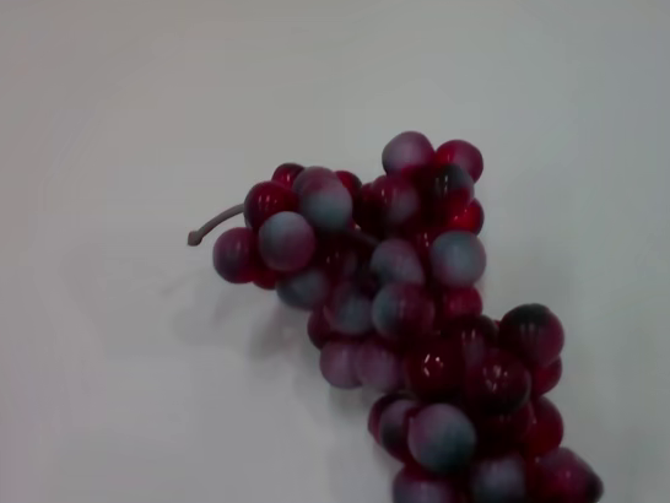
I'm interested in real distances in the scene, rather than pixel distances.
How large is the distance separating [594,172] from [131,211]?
20.2cm

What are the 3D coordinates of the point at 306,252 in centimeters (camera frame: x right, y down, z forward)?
(-0.9, 0.0, 22.8)

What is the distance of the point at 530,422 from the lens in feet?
0.648

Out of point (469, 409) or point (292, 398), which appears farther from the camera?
point (292, 398)

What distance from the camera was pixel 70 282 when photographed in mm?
299

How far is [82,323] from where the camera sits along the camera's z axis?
0.939 ft

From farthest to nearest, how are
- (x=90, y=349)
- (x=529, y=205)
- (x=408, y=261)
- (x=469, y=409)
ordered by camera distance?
1. (x=529, y=205)
2. (x=90, y=349)
3. (x=408, y=261)
4. (x=469, y=409)

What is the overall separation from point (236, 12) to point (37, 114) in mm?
124

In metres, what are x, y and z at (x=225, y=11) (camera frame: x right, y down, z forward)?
(-0.062, -0.135, 0.422)

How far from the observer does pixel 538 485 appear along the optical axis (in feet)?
0.626

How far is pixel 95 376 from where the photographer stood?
0.271 m

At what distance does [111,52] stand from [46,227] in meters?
0.126

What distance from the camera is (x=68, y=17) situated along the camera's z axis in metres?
0.425

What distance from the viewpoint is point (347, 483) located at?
9.43 inches

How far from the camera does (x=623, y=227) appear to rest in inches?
11.94

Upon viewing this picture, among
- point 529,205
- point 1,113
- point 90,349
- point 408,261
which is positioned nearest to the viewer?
point 408,261

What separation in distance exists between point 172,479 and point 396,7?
28.5cm

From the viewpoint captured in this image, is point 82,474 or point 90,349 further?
point 90,349

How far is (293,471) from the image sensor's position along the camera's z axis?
0.798 feet

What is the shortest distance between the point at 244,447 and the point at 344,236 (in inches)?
3.07

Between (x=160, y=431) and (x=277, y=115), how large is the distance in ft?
0.549

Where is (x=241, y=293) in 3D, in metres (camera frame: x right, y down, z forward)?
(-0.037, 0.017, 0.291)

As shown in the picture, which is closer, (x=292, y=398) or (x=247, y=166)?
(x=292, y=398)
